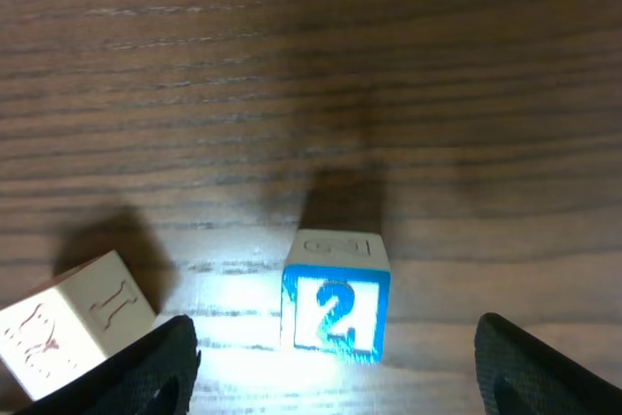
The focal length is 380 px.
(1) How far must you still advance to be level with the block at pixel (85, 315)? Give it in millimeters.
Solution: Roughly 14 mm ahead of the tips.
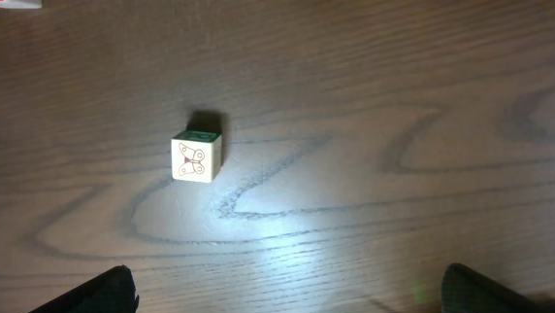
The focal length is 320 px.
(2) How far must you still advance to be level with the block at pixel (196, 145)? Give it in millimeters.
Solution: Roughly 137 mm ahead of the tips.
